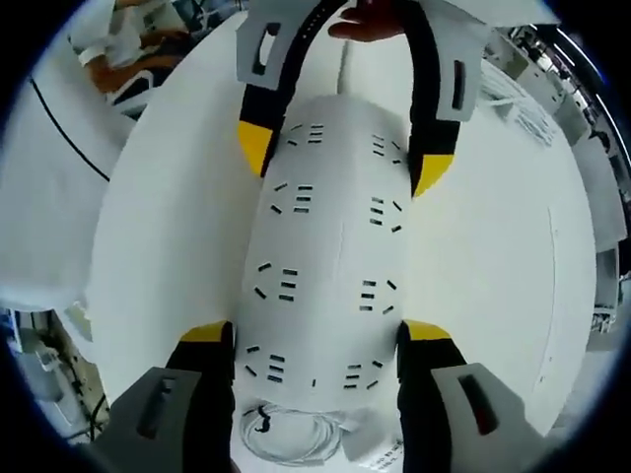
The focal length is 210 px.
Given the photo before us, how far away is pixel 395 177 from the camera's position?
4.41 inches

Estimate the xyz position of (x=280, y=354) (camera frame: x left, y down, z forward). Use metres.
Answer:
(0.017, 0.058, 0.090)

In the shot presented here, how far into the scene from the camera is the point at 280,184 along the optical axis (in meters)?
0.113

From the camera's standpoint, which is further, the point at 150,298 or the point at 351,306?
the point at 150,298

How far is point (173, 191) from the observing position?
0.444ft

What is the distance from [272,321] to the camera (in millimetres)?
94

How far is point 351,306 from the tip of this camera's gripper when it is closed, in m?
0.039

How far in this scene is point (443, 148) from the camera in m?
0.090

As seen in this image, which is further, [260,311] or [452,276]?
[452,276]

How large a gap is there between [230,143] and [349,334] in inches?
6.19

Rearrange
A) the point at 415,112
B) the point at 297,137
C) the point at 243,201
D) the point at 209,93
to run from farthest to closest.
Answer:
the point at 209,93 → the point at 243,201 → the point at 297,137 → the point at 415,112

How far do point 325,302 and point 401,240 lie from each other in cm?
5.4

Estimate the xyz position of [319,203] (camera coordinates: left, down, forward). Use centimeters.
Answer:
(-0.2, -1.7, 10.6)

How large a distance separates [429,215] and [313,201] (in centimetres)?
9.1

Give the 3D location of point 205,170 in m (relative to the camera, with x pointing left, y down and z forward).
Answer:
(0.084, -0.050, 0.140)

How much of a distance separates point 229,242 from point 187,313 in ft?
0.196

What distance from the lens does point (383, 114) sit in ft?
0.406

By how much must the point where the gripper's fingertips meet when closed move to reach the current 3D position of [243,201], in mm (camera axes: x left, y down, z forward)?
(60, -79, 7)

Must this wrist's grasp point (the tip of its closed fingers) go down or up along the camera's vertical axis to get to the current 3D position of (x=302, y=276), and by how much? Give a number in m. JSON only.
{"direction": "up", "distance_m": 0.036}

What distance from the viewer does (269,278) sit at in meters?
0.100

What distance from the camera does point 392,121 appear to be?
0.411 feet

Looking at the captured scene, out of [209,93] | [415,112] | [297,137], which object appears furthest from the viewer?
[209,93]

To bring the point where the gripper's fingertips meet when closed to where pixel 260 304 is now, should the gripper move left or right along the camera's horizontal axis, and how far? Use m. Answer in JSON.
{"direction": "left", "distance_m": 0.039}

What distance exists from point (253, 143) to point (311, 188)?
4.2 centimetres

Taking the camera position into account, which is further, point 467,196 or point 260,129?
point 467,196

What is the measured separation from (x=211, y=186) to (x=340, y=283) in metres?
0.113

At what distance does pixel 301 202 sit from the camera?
0.107 meters
